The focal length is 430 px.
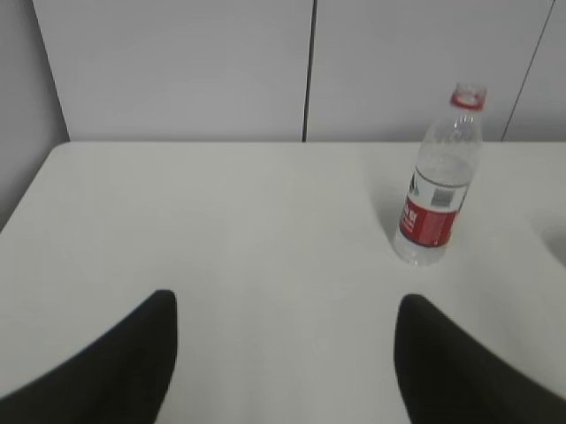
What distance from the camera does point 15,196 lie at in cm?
61.4

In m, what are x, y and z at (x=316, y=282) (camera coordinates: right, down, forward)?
(0.038, 0.098, 0.502)

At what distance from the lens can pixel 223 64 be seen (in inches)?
26.75

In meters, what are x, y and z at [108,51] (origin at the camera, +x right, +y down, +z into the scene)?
(-0.259, -0.216, 0.651)

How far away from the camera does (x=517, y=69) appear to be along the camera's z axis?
29.04 inches

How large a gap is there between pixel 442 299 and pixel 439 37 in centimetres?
42.2

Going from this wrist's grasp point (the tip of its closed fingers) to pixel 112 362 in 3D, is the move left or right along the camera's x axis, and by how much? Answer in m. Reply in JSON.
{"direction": "left", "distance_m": 0.035}

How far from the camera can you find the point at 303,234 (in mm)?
568

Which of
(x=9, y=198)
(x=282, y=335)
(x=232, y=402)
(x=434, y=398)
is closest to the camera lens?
(x=434, y=398)

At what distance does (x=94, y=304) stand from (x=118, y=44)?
387mm

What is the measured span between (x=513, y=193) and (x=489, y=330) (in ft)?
0.930

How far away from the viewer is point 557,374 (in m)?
0.417

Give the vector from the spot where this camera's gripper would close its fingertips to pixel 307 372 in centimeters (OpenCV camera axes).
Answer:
(2.0, 13.0, 29.1)

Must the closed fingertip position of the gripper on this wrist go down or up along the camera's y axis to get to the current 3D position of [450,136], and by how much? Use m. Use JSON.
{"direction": "up", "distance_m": 0.098}

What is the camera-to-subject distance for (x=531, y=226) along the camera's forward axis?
23.58 inches

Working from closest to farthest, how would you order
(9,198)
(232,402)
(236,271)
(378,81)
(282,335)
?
1. (232,402)
2. (282,335)
3. (236,271)
4. (9,198)
5. (378,81)

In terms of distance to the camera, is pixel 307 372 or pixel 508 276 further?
pixel 508 276

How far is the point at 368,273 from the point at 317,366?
0.141m

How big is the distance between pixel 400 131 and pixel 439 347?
2.412 ft

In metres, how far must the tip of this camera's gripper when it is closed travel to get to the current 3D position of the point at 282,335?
0.340

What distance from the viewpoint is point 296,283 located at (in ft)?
1.635

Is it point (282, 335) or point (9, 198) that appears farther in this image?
point (9, 198)

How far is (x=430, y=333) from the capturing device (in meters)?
0.096

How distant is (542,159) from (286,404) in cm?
61.7

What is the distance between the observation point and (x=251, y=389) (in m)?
0.395

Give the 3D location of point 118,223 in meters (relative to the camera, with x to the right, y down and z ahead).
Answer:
(-0.214, 0.034, 0.569)

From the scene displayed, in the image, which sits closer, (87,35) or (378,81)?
(87,35)
